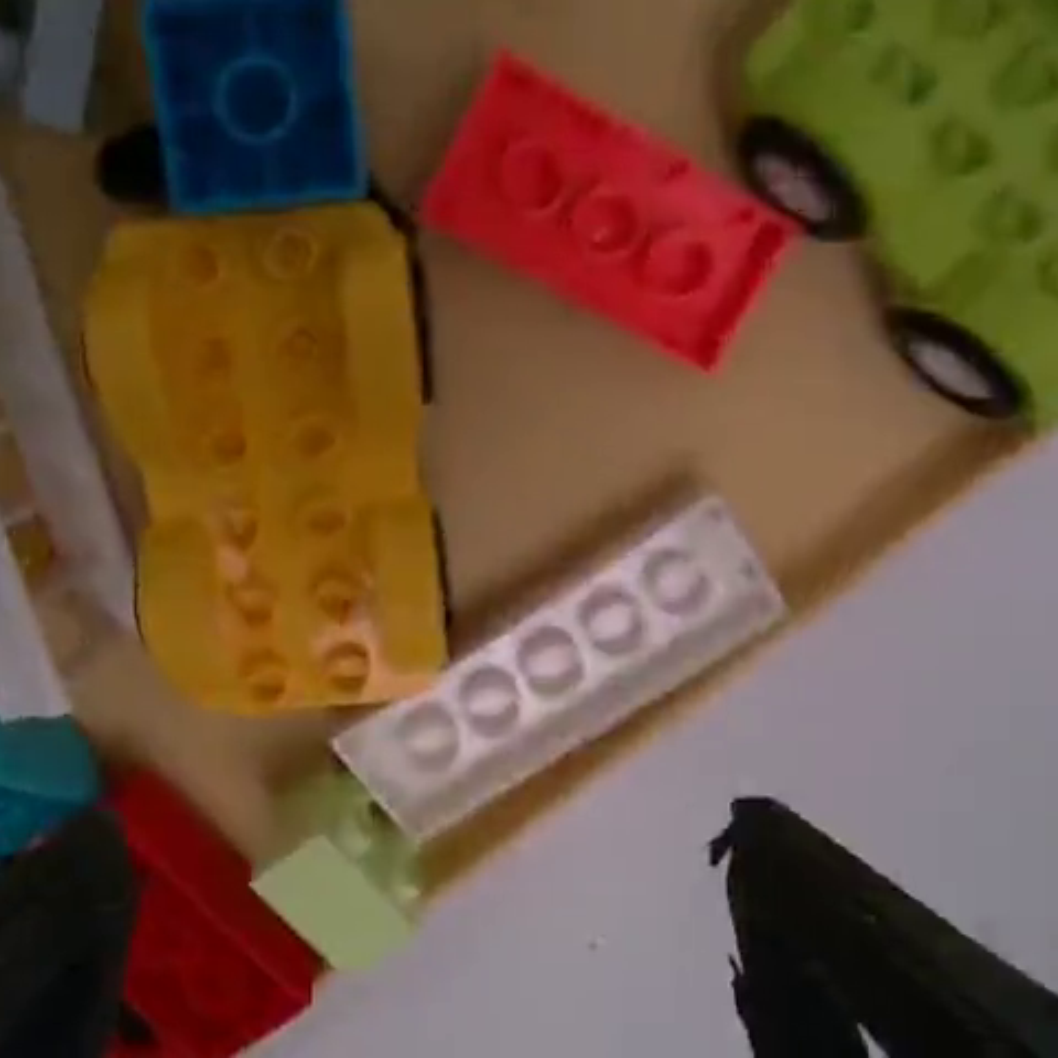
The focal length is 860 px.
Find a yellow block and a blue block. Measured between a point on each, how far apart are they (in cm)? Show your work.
Yellow block: pixel (250, 340), depth ≈ 15.0 cm
Blue block: pixel (256, 98), depth ≈ 13.8 cm
Gap in the image plane ≈ 3.7 cm
Depth gap = 15.0 − 13.8 = 1.2 cm
Straight-line distance = √(gap in the image plane² + depth gap²) = √(3.7² + 1.2²) = 3.9 cm
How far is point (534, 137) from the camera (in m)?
0.152
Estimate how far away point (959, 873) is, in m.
0.218
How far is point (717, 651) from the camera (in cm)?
18.5
